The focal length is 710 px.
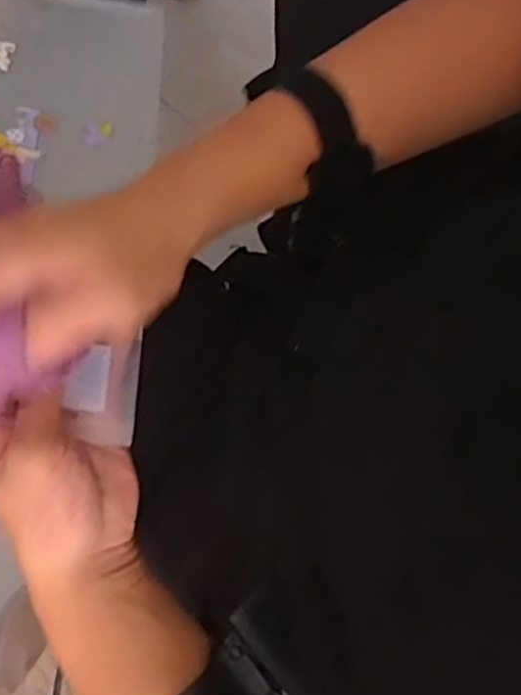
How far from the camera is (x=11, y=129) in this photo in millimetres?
400

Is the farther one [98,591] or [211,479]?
[211,479]

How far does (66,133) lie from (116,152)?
3.4cm

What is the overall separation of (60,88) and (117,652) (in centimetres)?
32.4

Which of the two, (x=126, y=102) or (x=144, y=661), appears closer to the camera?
(x=144, y=661)

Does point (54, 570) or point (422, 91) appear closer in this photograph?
point (54, 570)

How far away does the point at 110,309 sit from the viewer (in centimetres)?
30.6

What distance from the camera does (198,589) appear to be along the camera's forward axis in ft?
1.29

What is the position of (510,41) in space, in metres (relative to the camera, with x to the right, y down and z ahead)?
(0.120, -0.149, 0.345)

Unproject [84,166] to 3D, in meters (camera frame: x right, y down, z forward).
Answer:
(-0.106, -0.109, 0.405)

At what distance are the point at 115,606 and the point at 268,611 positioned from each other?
7.8 cm

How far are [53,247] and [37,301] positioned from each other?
0.086 feet

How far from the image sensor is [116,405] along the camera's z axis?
369mm

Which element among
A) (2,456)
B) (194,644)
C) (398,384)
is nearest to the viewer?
(2,456)

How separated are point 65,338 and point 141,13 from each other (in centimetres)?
29.5

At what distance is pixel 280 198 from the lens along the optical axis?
0.36 meters

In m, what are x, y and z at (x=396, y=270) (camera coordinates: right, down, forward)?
(0.074, -0.046, 0.412)

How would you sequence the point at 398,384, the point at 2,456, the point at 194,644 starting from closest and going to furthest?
the point at 2,456, the point at 194,644, the point at 398,384

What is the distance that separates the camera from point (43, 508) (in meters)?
0.33

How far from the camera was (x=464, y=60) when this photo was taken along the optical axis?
35.7 centimetres

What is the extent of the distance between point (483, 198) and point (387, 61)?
0.09 meters

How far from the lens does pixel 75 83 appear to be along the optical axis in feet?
1.42

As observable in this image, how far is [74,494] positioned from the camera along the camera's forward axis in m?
0.33
